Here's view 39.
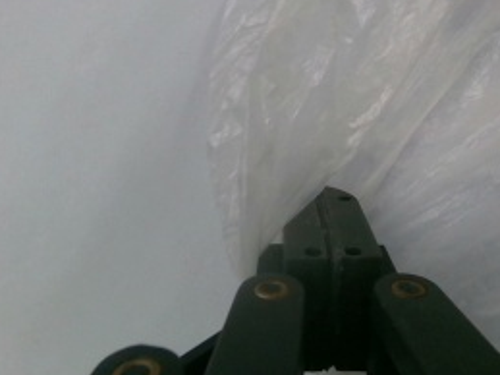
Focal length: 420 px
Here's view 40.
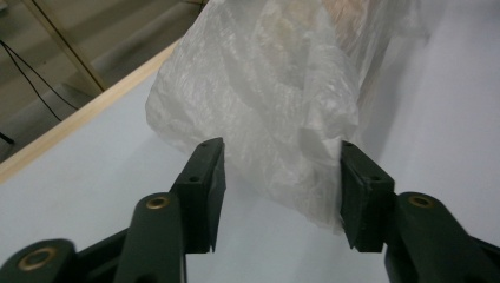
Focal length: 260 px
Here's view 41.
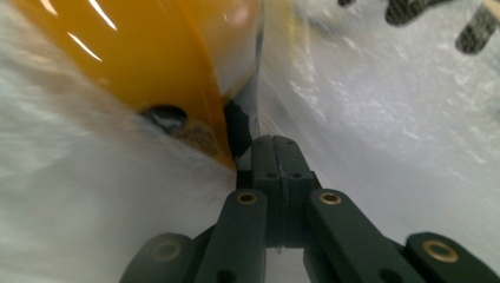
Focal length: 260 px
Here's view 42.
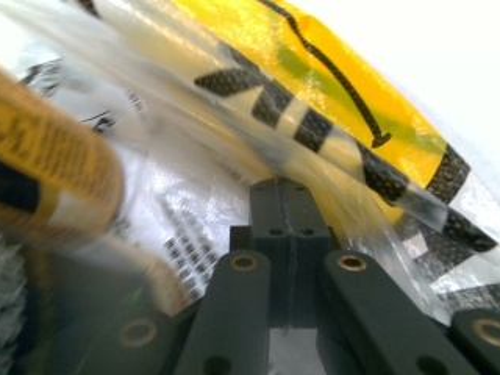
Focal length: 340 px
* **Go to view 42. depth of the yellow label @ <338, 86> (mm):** 145
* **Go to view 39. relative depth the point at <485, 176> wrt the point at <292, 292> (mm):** 47
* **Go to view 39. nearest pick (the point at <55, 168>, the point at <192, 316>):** point at <192, 316>
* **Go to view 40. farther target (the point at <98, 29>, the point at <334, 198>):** point at <98, 29>
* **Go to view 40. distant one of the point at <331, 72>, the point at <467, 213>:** point at <467, 213>
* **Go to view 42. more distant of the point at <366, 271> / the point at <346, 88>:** point at <346, 88>
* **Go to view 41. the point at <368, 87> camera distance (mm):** 213
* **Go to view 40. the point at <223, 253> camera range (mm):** 223
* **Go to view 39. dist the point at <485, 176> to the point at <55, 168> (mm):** 135
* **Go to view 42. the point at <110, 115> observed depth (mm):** 155
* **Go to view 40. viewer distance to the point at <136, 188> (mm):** 278
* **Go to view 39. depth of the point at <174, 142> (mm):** 130
